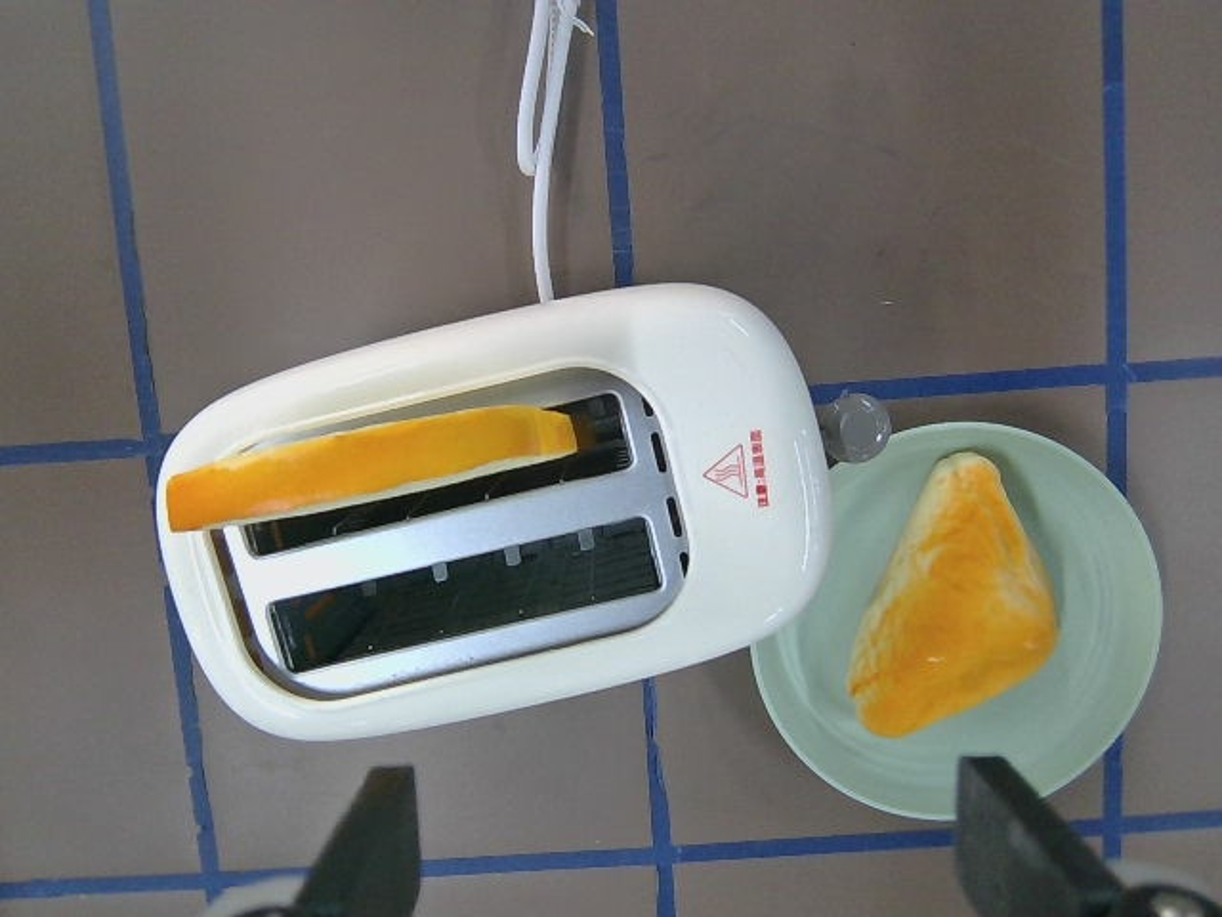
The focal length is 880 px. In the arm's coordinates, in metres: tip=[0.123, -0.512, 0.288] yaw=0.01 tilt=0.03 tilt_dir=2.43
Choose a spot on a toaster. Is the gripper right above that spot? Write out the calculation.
Toaster: pixel (631, 558)
Going straight down, the gripper lands at: (663, 607)
Offset right in the picture ≈ -0.012 m
Offset up in the picture ≈ 0.010 m
Picture right, in the arm's axes = (cos(yaw), sin(yaw)) = (cos(0.01), sin(0.01)) = (1.000, 0.010)
Picture up, in the arm's axes = (-sin(yaw), cos(yaw)) = (-0.010, 1.000)
Move = offset right × picture right + offset up × picture up = -0.012 × (1.000, 0.010) + 0.010 × (-0.010, 1.000) = (-0.012, 0.010) m
New position = tip + move = (0.123, -0.512) + (-0.012, 0.010) = (0.111, -0.502) m
Length of the move = √((-0.012)² + 0.010²) = 0.016 m
Lined up (within 0.02 m)? 0.016 < 0.02, so yes
